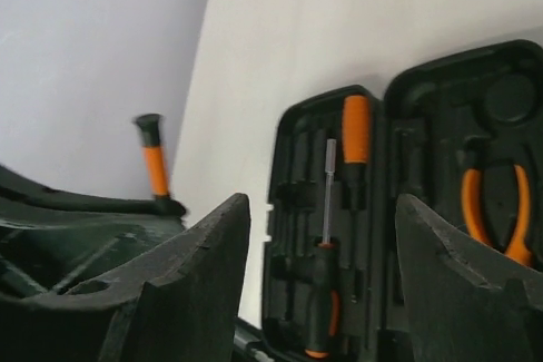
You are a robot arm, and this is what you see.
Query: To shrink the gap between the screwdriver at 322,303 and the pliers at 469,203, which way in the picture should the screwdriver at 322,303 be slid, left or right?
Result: right
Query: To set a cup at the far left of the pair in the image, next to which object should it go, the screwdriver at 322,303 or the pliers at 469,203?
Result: the screwdriver
